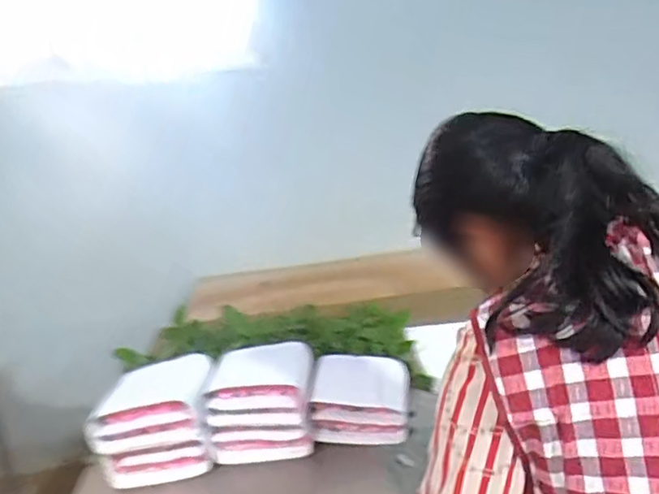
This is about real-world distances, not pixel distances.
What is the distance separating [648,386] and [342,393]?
79.7 centimetres

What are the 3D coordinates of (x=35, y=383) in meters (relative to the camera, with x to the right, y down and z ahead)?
(-1.128, 0.524, 2.281)

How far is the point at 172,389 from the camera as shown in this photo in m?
1.209

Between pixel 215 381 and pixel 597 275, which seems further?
pixel 215 381

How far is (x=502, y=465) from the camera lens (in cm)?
55.4

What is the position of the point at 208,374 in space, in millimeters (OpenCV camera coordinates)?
(-244, 257, 1198)

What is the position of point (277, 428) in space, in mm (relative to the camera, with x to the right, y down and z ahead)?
(-90, 317, 1040)

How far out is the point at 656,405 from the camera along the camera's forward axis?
0.488 meters

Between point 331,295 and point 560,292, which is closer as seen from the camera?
point 560,292

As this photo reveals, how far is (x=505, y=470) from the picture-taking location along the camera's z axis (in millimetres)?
555

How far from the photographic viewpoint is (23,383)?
2.280 meters

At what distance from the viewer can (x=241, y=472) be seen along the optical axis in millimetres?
1041

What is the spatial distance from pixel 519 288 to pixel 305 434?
612 mm

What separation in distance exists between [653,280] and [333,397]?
2.677 feet

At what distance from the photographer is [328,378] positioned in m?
1.221

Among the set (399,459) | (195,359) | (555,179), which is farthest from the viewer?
(195,359)

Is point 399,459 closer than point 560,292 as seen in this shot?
No

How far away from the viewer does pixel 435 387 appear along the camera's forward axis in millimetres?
1202

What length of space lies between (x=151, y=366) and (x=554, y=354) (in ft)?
2.913

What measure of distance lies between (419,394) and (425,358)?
0.087m

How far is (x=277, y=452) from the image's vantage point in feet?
3.437

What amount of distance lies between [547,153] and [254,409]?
67.6 cm

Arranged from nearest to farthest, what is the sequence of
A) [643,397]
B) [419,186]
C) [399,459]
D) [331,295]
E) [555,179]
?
[643,397]
[555,179]
[419,186]
[399,459]
[331,295]
